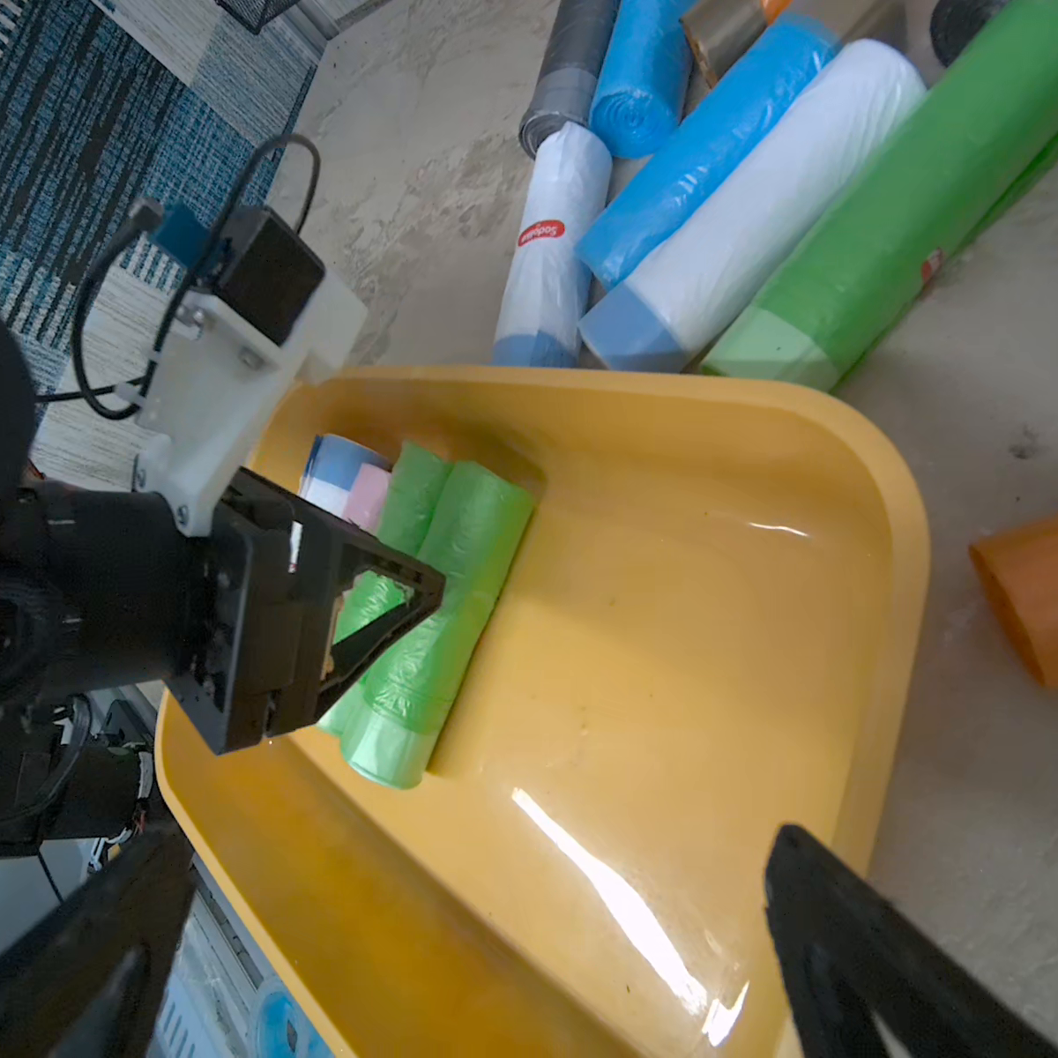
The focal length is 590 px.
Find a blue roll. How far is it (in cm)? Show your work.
Pixel: (636, 104)
Endpoints: (601, 69), (686, 84)
Span in the image = √((686 - 601)² + (84 - 69)²) = 86 px
Real span ≈ 4.6 cm
Distance from the camera = focal length · real span / span in the image = 590 · 4.6 / 86 = 31.6 cm
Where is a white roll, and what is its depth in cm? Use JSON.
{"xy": [547, 288], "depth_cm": 30.8}
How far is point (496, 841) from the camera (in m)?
0.28
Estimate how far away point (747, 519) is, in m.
0.24
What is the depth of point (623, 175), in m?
0.35
